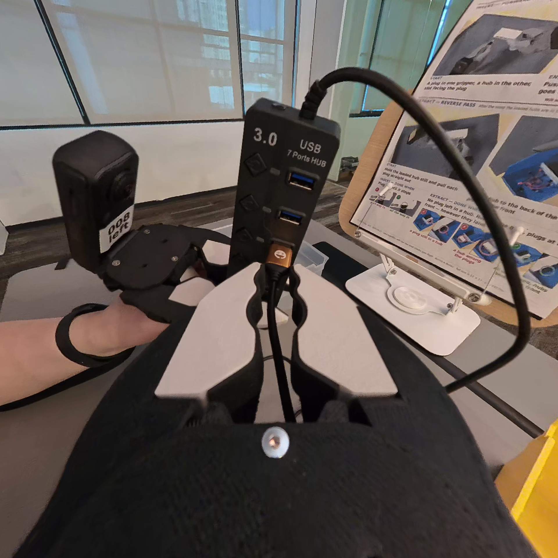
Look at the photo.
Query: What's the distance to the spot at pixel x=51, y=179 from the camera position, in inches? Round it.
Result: Around 81 in.
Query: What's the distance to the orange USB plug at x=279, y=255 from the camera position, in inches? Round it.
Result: Around 6 in.
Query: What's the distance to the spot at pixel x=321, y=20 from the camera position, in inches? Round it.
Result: Around 100 in.
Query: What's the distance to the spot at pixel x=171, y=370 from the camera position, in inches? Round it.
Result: Around 3 in.
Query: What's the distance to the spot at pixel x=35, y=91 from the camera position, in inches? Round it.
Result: Around 70 in.
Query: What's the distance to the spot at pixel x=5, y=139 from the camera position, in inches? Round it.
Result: Around 70 in.
